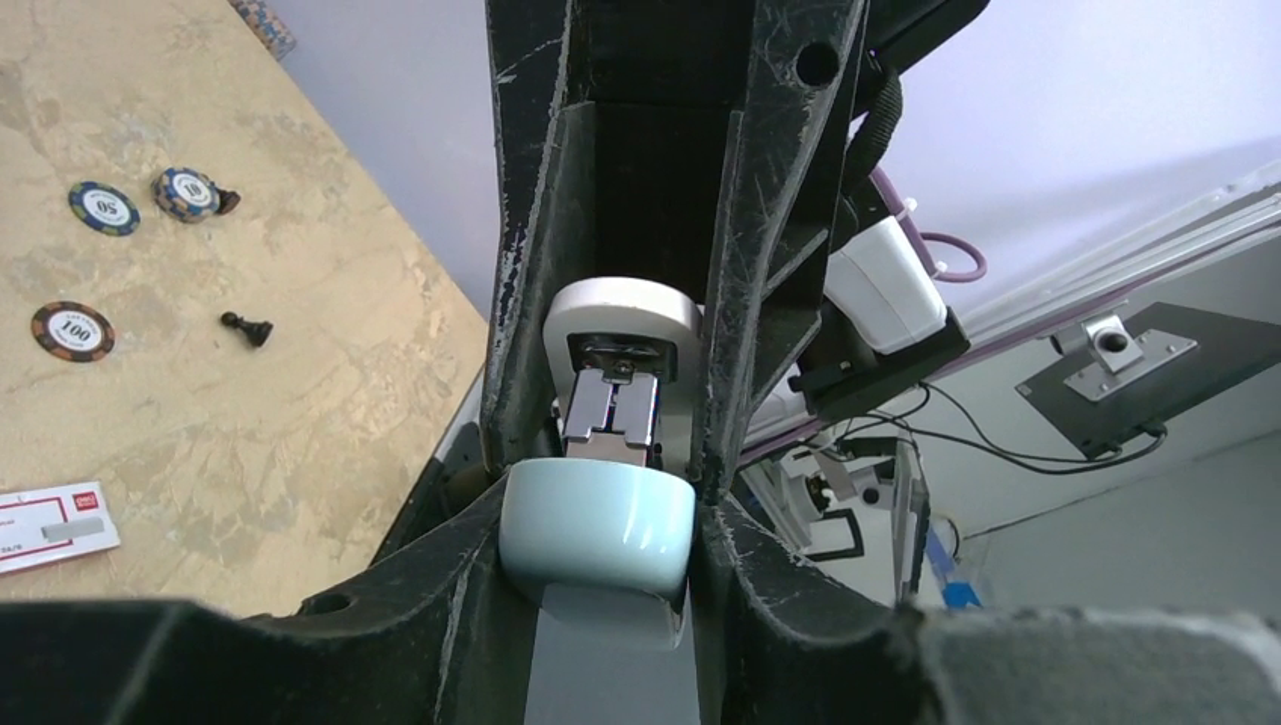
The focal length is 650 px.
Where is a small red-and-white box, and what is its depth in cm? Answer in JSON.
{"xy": [55, 520], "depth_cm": 33.2}
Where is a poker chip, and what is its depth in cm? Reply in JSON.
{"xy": [73, 333], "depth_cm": 38.6}
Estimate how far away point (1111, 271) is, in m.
0.746
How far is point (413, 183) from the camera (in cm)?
75.7
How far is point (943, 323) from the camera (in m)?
0.445
